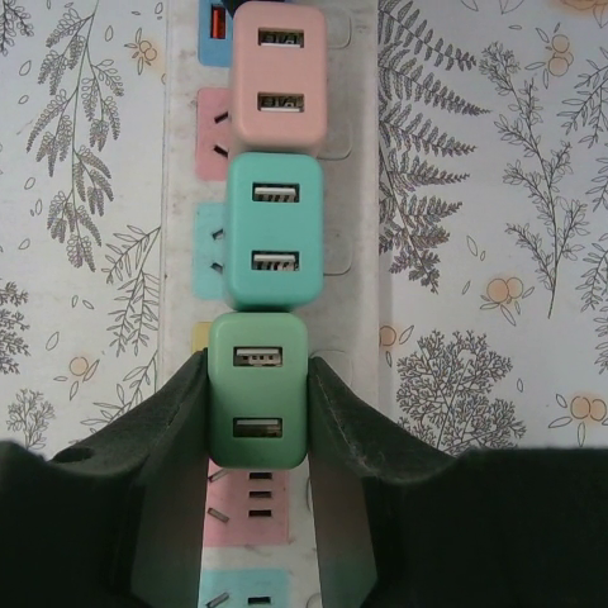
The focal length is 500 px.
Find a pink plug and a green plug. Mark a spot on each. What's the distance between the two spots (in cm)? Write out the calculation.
Pink plug: at (280, 70), depth: about 13.1 cm
Green plug: at (257, 393), depth: about 12.6 cm
Gap across the image: about 8.5 cm
Depth gap = 13.1 - 12.6 = 0.5 cm
Total distance = sqrt(gap across the image^2 + depth gap^2) = sqrt(8.5^2 + 0.5^2) = 8.5 cm
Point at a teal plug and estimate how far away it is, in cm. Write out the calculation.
Position in the image: (272, 234)
Edges: (272, 153), (272, 308)
Apparent size = 308 - 153 = 155 px
Actual size: about 4.1 cm
Distance = focal length * actual size / apparent size = 500 * 4.1 / 155 = 13.2 cm
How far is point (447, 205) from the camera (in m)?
0.212
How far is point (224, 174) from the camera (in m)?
0.175
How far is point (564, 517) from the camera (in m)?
0.032
